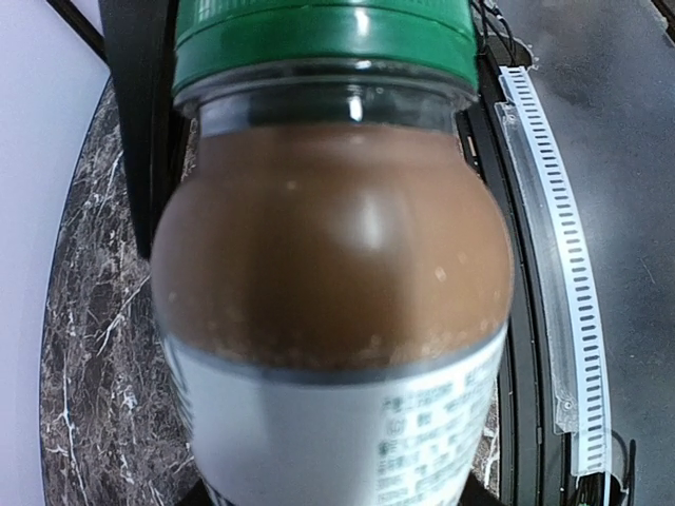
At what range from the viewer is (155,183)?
7.1 cm

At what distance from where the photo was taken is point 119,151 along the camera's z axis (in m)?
0.577

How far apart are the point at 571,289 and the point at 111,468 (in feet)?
2.090

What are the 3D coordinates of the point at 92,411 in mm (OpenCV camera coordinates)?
(-354, 236, 426)

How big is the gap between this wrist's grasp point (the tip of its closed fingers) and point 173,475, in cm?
41.1

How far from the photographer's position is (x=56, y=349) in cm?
47.7

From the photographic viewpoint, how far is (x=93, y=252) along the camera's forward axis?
0.515 metres

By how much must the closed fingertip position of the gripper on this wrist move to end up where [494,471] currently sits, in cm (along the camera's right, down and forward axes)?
(16.5, 16.7, 20.2)

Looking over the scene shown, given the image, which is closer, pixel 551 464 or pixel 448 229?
pixel 448 229

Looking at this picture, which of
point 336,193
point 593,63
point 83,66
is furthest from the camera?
point 83,66

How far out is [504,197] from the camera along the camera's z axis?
0.381 meters

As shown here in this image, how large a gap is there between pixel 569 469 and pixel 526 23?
0.635 m

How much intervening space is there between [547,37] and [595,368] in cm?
49.2

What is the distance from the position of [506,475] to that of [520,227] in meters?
0.269

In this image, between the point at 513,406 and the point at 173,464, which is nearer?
the point at 513,406

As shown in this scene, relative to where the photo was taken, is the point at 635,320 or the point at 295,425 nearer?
the point at 295,425

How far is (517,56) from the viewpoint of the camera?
43.5cm

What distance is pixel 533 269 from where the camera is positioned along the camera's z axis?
34.8 cm

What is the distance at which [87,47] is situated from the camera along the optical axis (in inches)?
25.00

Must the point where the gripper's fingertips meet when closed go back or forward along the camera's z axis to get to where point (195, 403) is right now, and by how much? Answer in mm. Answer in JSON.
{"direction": "back", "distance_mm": 40}

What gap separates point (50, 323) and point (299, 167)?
679 mm

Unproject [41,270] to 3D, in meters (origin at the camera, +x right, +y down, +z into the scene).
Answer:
(-0.541, 0.031, 0.532)

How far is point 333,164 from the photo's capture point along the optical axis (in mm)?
45

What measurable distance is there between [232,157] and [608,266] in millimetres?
429

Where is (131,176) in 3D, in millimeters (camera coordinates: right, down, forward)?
(-42, -17, 68)

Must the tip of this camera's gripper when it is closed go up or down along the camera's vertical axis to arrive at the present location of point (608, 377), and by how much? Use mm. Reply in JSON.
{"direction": "down", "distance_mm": 78}

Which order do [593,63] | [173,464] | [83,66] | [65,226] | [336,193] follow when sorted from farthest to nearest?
[83,66] > [65,226] > [593,63] > [173,464] > [336,193]
